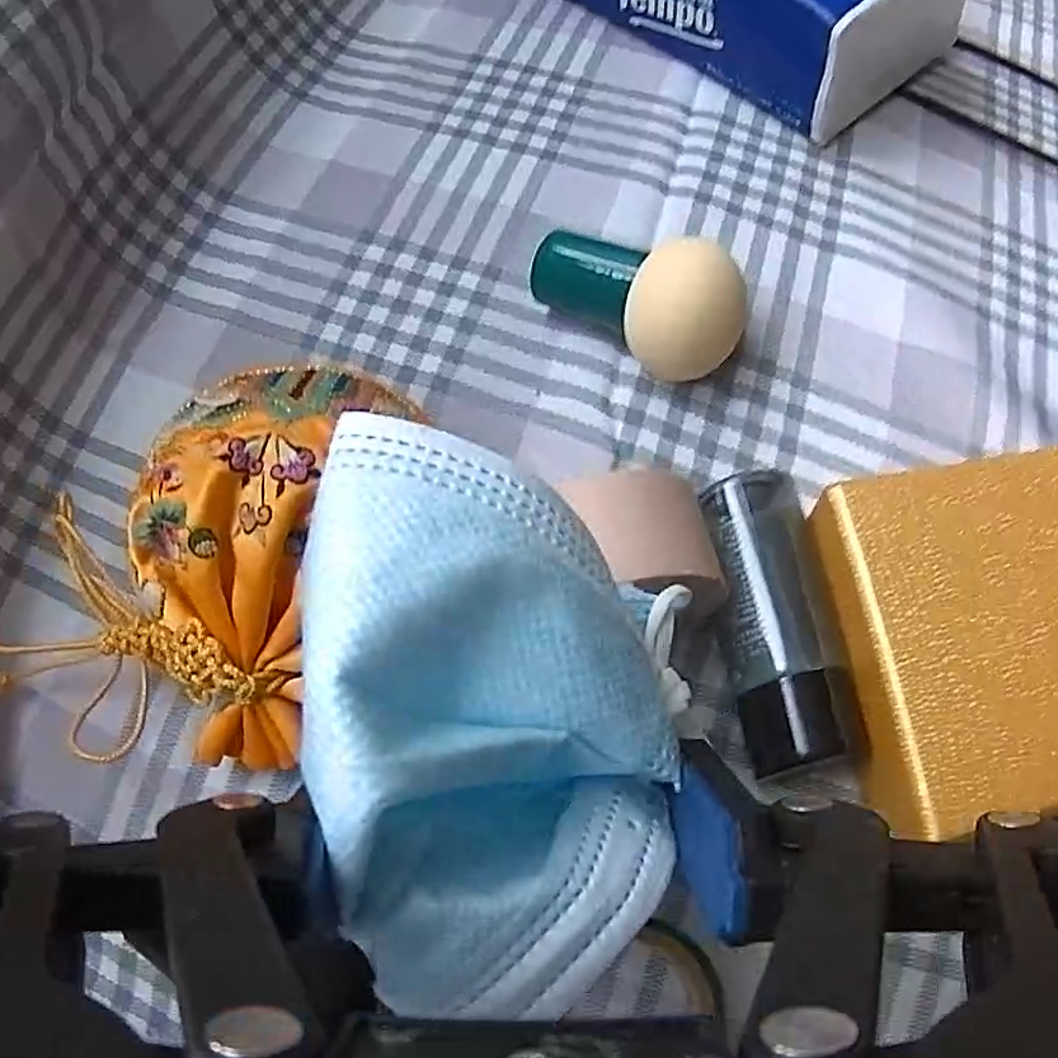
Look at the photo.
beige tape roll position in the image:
(645, 527)
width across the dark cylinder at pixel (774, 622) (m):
0.024
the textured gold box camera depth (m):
0.193
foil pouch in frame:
No.
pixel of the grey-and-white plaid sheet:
(31, 111)
